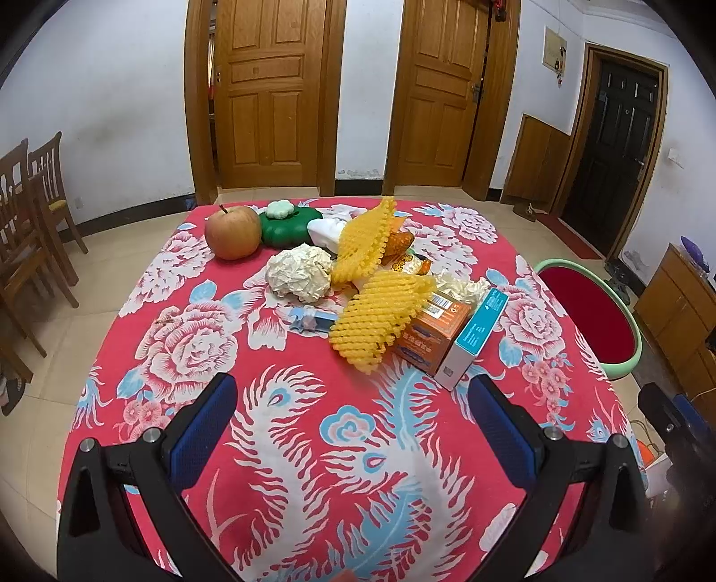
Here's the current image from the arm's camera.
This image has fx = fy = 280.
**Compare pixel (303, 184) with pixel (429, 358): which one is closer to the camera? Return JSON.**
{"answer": "pixel (429, 358)"}

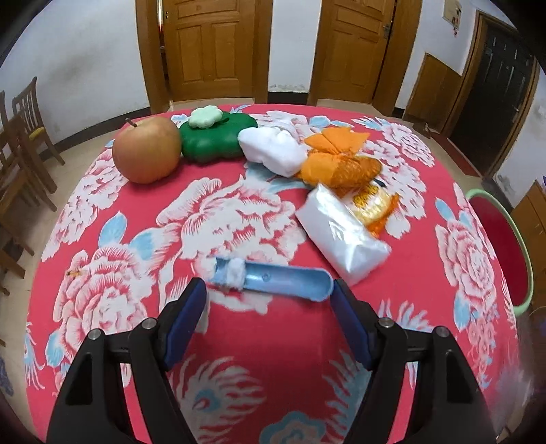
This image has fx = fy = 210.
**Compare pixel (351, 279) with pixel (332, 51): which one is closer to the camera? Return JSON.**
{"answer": "pixel (351, 279)"}

